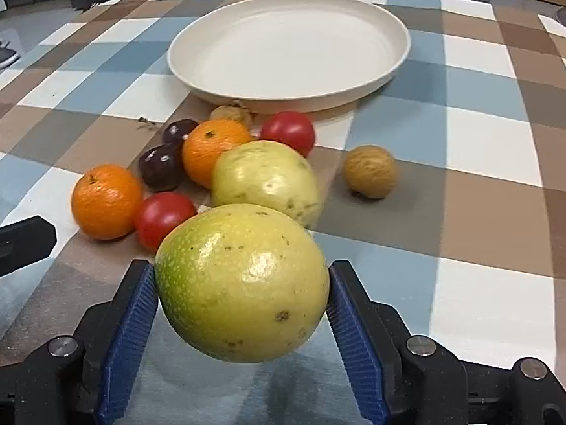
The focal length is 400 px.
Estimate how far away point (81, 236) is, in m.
0.243
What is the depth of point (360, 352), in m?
0.081
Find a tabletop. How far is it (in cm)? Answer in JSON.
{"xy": [513, 230], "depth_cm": 19.1}
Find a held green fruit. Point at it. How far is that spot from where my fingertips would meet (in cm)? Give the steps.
Where the fingertips would meet: at (243, 283), depth ≈ 12.9 cm
Held green fruit: at (241, 281), depth ≈ 10.1 cm
Ahead = object depth - fingertip depth = 10.1 - 12.9 = -2.8 cm
Right of the fingertips ≈ -0.1 cm
Down from the fingertips ≈ -0.9 cm
Distance = sqrt(ahead^2 + right^2 + down^2) = sqrt((-2.8)^2 + (-0.1)^2 + (-0.9)^2) = 2.9 cm
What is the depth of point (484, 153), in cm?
23.9
